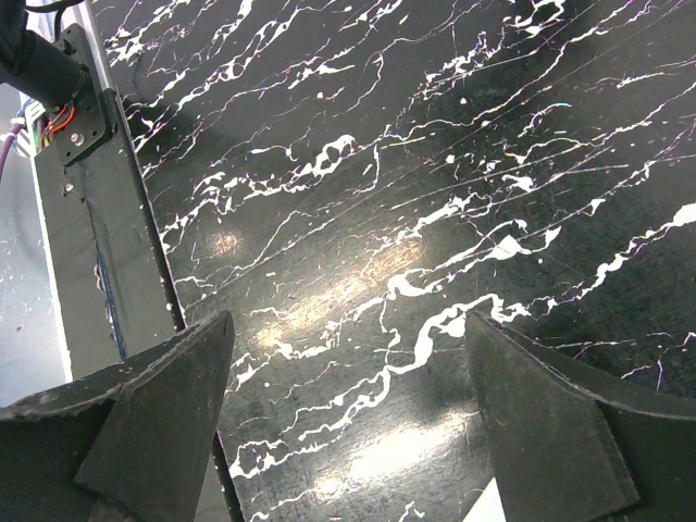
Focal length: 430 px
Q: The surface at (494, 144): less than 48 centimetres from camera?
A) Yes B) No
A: A
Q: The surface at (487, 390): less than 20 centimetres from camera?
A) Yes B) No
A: A
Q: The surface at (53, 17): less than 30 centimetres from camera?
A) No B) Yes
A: A
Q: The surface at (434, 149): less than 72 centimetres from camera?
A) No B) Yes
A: B
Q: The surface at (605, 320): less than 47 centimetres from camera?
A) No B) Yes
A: B
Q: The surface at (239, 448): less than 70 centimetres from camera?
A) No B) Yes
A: B
